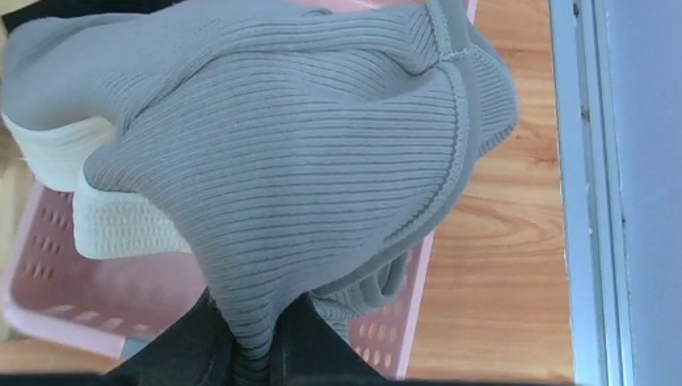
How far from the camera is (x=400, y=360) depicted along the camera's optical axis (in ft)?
0.988

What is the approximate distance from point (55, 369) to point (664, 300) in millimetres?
455

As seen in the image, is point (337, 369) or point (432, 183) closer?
point (337, 369)

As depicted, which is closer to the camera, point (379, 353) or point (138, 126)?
point (138, 126)

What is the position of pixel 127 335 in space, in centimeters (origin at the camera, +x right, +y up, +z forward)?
(-10.8, -7.2, 27.5)

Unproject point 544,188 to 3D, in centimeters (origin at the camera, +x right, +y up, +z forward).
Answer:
(15.3, 0.3, 44.4)

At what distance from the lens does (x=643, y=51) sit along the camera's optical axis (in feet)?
1.667

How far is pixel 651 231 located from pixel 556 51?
0.168 meters

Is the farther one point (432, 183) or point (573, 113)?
point (573, 113)

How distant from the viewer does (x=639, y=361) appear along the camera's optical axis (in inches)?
19.33

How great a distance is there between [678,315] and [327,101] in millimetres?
449

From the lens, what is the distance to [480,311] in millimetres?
409

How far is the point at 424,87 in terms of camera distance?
0.123 meters

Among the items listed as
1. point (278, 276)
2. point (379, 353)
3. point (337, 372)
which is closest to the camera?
point (337, 372)

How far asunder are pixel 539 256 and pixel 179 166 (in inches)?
14.67

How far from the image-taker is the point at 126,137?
0.380 feet

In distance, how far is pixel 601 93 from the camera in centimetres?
52.2

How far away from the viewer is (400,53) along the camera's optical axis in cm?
12.3

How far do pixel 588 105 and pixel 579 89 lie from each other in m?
0.018

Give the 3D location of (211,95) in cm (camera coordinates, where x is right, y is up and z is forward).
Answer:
(-2.6, 1.9, 11.1)

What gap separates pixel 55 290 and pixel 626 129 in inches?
18.80

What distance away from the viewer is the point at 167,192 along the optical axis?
0.107 metres

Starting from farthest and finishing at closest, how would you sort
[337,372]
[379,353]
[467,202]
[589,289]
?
[589,289], [467,202], [379,353], [337,372]
